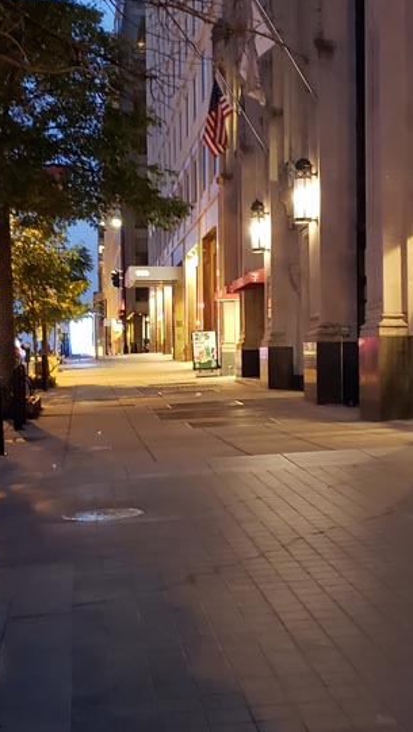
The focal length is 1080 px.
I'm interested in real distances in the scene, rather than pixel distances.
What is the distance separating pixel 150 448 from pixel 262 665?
32.2 feet

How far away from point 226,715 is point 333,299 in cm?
1705

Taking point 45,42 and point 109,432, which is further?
point 109,432

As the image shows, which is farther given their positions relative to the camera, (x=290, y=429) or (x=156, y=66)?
(x=290, y=429)

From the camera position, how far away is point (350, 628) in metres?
5.83

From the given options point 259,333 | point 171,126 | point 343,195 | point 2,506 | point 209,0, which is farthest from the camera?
point 171,126

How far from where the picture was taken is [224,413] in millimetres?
20769

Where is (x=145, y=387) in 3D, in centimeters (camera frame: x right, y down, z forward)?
(-180, 63, 3200)

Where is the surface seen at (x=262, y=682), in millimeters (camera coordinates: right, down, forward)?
(254, 1454, 5029)

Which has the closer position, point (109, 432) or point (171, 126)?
point (109, 432)

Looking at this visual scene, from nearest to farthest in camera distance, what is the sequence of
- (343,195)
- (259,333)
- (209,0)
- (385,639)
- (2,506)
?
(209,0) < (385,639) < (2,506) < (343,195) < (259,333)

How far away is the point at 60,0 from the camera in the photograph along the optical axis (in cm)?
613

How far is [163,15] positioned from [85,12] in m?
2.13

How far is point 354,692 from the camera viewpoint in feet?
16.0

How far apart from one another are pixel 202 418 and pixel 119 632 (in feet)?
45.7

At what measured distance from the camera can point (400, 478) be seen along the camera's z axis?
11.1 meters

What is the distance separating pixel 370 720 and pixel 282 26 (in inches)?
905

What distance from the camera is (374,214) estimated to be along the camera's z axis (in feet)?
58.7

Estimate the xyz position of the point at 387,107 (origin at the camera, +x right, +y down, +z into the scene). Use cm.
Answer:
(293, -419, 1742)

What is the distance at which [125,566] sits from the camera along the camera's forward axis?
7475mm

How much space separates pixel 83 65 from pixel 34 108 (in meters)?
10.4

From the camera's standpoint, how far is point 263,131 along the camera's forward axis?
2997cm

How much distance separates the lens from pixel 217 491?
10707 millimetres
